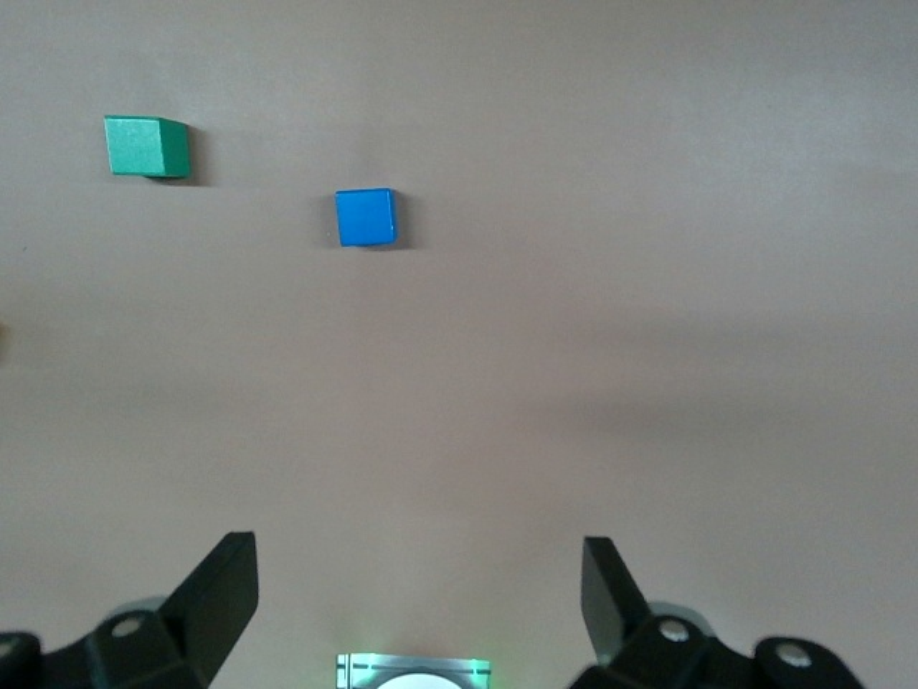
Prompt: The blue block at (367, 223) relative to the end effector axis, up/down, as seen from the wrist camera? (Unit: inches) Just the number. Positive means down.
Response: -5.2

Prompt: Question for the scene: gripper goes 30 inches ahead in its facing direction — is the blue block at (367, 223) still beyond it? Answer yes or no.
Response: no

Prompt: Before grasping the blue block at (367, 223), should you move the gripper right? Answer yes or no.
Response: no

